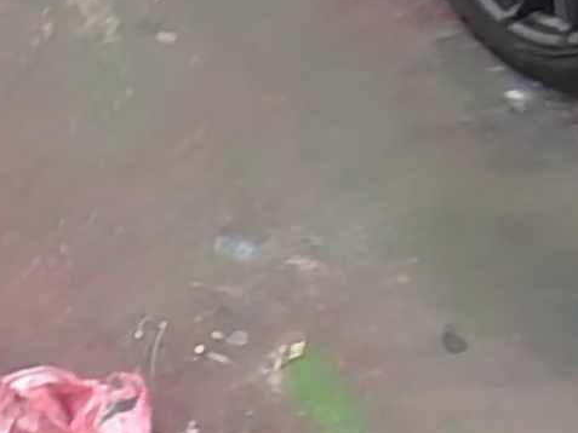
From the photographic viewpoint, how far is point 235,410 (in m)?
1.10

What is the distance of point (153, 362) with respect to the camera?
3.745ft

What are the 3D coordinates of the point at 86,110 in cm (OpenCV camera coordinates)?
(-37.9, -19.9, 154.6)

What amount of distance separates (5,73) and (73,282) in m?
0.58

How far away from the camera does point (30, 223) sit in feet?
4.24

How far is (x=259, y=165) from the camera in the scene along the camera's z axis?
140.7cm

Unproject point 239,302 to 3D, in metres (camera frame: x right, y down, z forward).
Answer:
(-0.073, 0.123, 1.211)

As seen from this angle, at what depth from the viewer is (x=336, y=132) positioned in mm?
1495

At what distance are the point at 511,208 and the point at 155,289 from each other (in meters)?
0.59

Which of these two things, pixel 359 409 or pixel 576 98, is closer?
pixel 359 409

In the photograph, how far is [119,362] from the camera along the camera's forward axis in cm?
112.8

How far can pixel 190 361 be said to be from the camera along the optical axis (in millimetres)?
1141

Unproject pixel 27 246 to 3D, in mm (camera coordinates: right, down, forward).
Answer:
(-400, 46, 1258)

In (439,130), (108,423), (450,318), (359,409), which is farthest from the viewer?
(439,130)

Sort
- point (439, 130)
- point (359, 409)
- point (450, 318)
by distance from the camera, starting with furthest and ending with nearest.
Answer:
point (439, 130), point (450, 318), point (359, 409)

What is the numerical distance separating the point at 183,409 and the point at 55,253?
13.20 inches

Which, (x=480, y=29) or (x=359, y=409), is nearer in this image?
(x=359, y=409)

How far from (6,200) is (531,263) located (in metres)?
0.82

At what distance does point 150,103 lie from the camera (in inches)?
61.95

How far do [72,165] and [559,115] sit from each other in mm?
878

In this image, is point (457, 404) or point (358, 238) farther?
point (358, 238)

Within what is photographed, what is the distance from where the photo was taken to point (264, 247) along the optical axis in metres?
1.28

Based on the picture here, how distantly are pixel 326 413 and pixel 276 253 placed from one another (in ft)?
0.90
